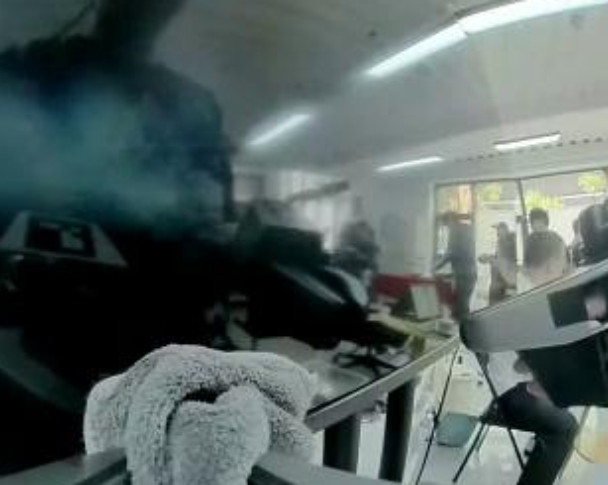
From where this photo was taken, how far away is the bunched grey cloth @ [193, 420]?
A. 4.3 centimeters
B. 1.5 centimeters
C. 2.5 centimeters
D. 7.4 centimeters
D.
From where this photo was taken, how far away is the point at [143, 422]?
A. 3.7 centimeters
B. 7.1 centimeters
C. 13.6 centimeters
B.
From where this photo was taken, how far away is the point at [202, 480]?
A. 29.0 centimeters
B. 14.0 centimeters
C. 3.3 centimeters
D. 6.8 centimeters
D.
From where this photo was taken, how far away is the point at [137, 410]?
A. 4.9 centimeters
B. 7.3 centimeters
B.
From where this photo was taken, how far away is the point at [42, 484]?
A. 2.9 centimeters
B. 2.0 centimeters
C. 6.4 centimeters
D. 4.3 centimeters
D.
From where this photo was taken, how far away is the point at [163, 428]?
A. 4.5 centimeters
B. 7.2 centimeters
B.
